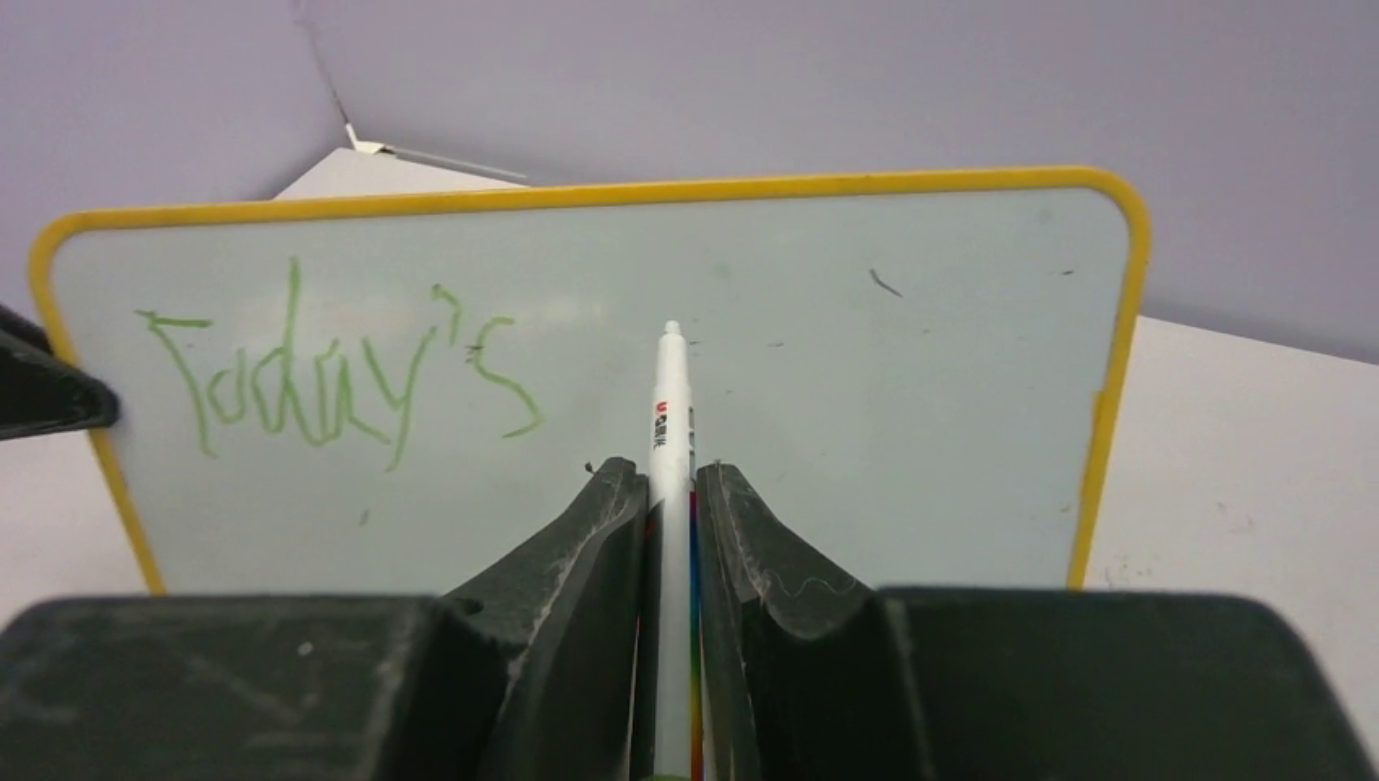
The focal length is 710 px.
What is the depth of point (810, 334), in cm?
22.7
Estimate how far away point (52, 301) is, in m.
0.23
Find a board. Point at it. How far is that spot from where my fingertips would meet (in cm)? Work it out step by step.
Where the fingertips would meet: pixel (669, 476), depth ≈ 14.9 cm
Board: pixel (371, 357), depth ≈ 23.3 cm
Ahead = object depth - fingertip depth = 23.3 - 14.9 = 8.4 cm
Right of the fingertips ≈ -10.1 cm
Down from the fingertips ≈ -2.9 cm
Distance = sqrt(ahead^2 + right^2 + down^2) = sqrt(8.4^2 + (-10.1)^2 + (-2.9)^2) = 13.5 cm
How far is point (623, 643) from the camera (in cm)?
9.2
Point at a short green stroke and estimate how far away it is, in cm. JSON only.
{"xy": [313, 414], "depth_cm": 24.0}
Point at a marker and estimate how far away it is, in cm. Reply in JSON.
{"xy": [662, 700], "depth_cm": 10.4}
